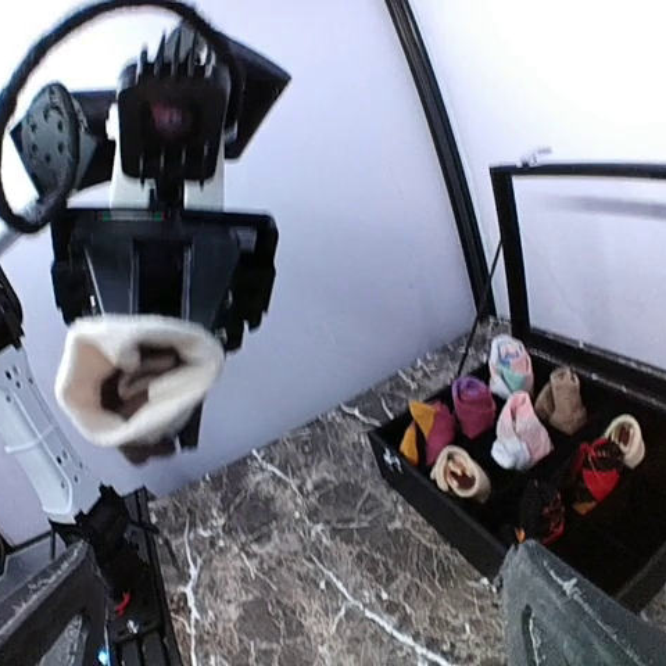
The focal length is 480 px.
fingertip plane to the black box at (637, 537) (mm) ... 155
jaw alignment to the black box at (637, 537) (mm) ... 301 to the right, then 219 down
